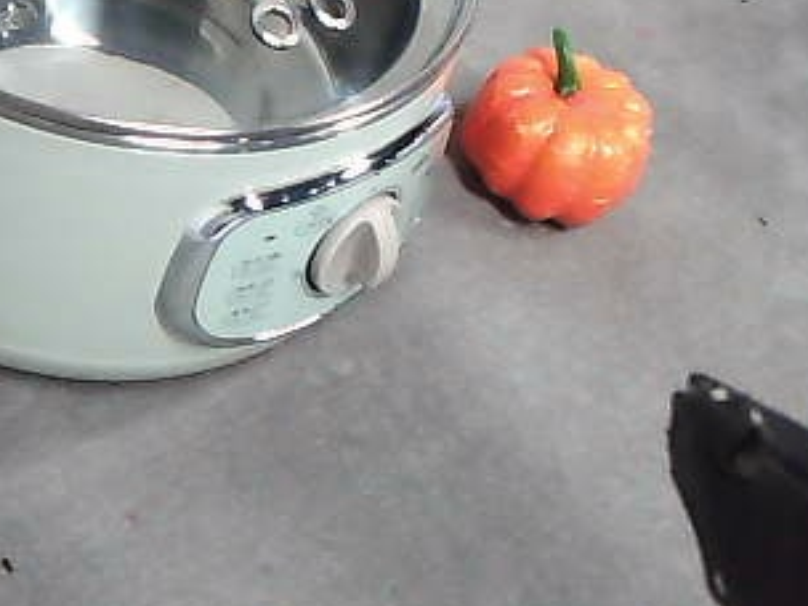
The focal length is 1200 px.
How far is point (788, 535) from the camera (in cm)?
11.0
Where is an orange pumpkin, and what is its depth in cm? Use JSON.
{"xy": [556, 134], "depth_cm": 51.6}
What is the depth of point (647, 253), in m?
0.552
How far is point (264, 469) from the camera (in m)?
0.427
